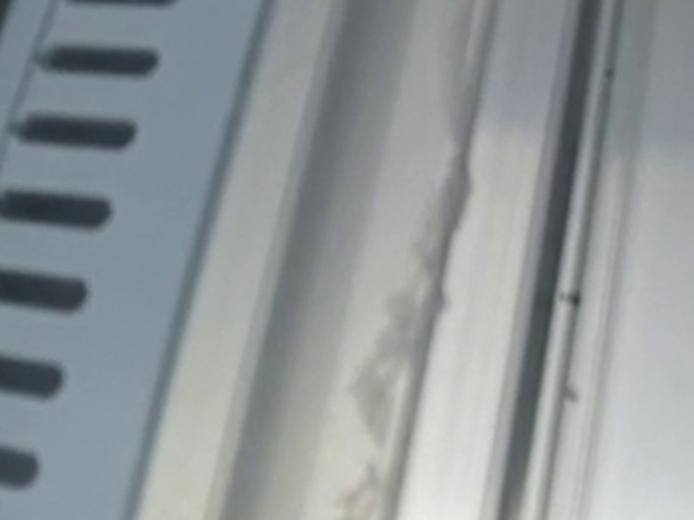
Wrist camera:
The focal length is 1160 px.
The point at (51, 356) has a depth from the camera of 14.0 cm.
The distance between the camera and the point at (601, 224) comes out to 13.0 cm.
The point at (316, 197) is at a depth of 13.9 cm.
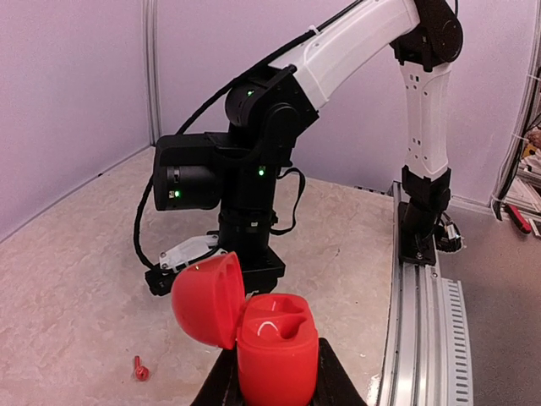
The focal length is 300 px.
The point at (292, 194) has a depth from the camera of 65.3 cm.
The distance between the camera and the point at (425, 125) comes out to 39.0 cm.
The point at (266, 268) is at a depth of 30.7 cm.
